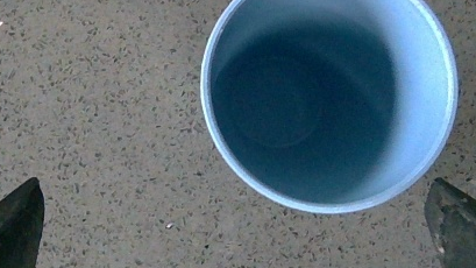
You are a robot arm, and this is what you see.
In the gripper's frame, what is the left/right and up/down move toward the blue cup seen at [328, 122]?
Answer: 63 mm right; 59 mm down
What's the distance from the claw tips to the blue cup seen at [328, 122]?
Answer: 148 mm
